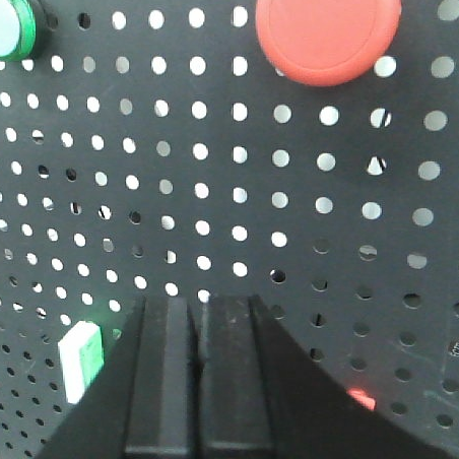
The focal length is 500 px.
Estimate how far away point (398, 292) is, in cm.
18.5
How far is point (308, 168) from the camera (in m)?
0.184
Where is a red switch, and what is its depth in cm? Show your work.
Position in the image: (327, 24)
Endpoints: (257, 28), (396, 28)
Apparent size = 396 − 257 = 139 px
True size ≈ 3.9 cm
Distance = focal length × true size / apparent size = 500 × 3.9 / 139 = 14.0 cm
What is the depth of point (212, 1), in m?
0.180
